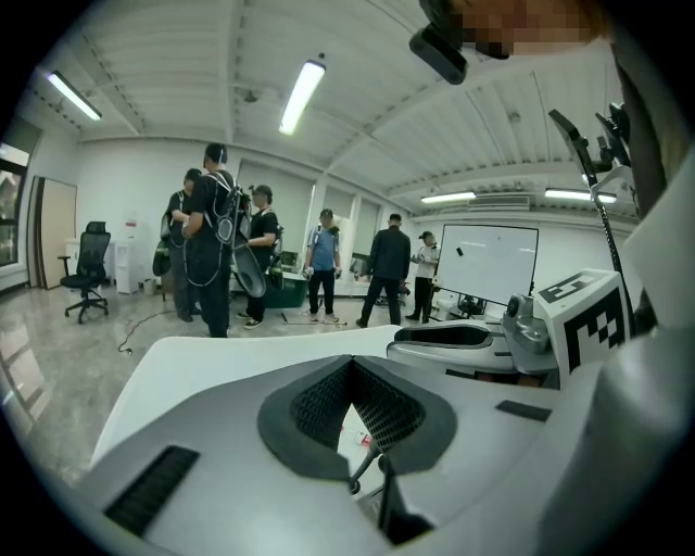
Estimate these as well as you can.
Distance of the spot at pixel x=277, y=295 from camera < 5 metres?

yes

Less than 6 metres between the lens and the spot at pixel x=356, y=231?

yes

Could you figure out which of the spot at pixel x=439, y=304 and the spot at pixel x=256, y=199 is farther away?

The spot at pixel x=439, y=304 is the more distant one.

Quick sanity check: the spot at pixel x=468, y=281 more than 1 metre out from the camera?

yes

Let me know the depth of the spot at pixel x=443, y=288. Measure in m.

The spot at pixel x=443, y=288 sits about 2.02 metres away.

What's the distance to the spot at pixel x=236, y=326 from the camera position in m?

Somewhere near 1.69 metres.

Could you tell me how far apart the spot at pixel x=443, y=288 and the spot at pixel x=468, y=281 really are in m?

Straight line: 0.34 metres.

